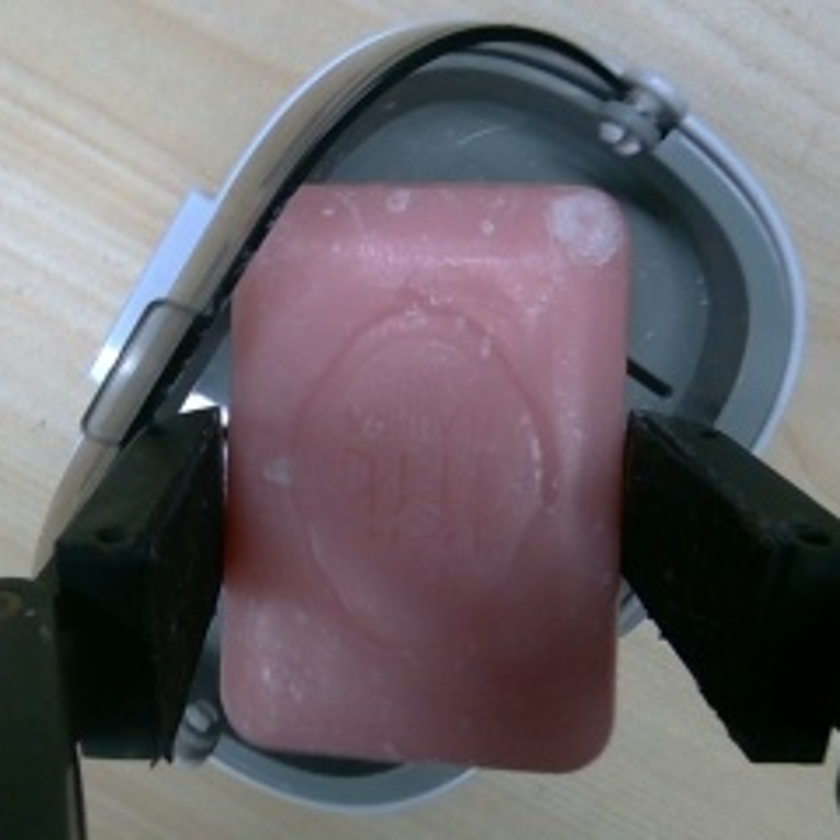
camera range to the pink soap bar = 9.0 cm
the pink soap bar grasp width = 4.8 cm
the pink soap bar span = 7.0 cm
